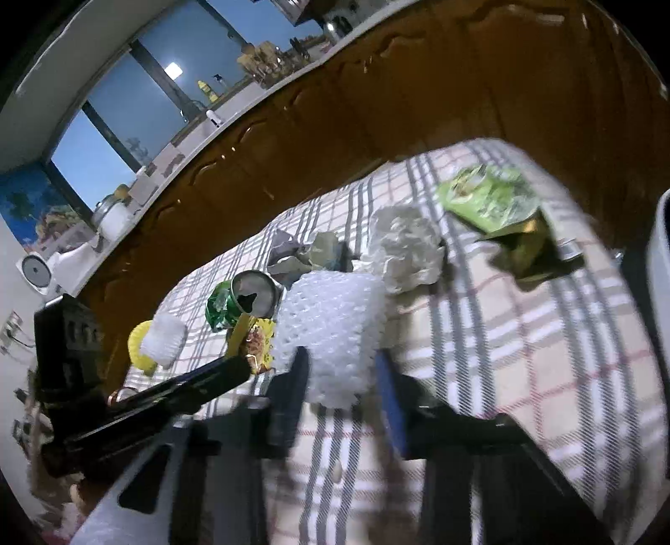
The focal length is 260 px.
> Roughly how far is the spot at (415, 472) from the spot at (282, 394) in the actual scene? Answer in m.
About 0.077m
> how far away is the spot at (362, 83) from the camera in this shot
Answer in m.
About 0.871m
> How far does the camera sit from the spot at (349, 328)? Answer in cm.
About 13.0cm
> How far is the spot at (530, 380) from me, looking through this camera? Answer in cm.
About 9.1cm
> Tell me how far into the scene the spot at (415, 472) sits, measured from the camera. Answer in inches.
About 3.9in
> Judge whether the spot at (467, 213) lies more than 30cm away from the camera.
No
